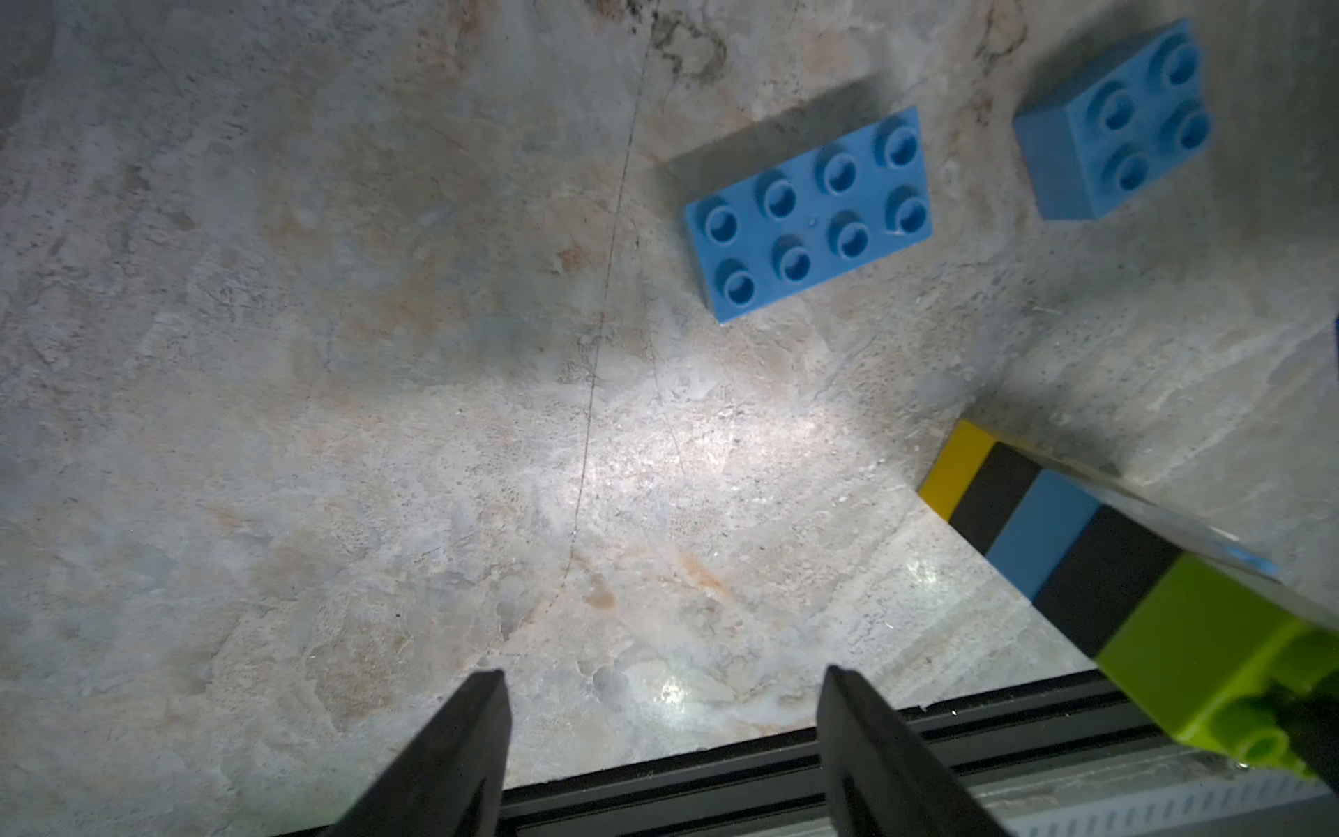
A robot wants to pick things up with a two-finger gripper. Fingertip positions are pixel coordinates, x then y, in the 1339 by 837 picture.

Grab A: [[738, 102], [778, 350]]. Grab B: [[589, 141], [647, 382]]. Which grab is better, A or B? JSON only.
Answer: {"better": "A", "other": "misses"}

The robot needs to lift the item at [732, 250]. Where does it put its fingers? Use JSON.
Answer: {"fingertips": [[773, 114], [817, 314]]}

